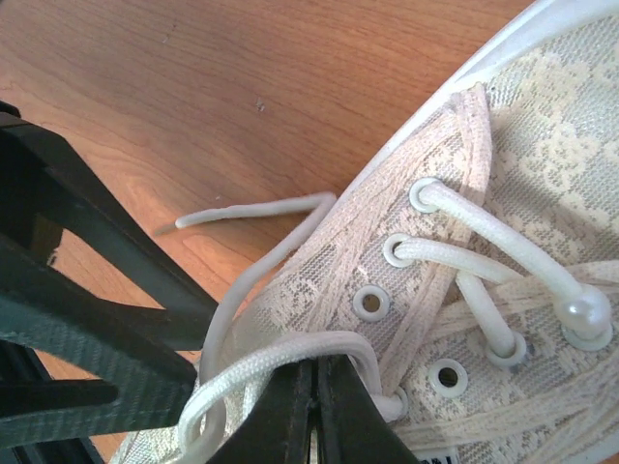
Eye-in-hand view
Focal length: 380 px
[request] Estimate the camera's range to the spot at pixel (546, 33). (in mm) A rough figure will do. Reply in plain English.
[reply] Measured from the camera, the spot at pixel (546, 33) is 88 millimeters away.
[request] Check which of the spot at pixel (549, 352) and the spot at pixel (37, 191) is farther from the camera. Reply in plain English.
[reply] Between the spot at pixel (549, 352) and the spot at pixel (37, 191), the greater distance from the camera belongs to the spot at pixel (37, 191).
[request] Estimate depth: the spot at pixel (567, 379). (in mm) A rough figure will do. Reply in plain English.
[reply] The camera sees the spot at pixel (567, 379) at a depth of 79 millimeters.
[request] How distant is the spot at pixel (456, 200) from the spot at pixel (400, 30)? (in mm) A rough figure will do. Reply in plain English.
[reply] A string stretched from the spot at pixel (400, 30) to the spot at pixel (456, 200) would measure 104 millimeters.
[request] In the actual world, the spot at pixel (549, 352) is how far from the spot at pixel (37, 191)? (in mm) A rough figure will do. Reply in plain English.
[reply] The segment joining the spot at pixel (549, 352) and the spot at pixel (37, 191) has a length of 134 millimeters.
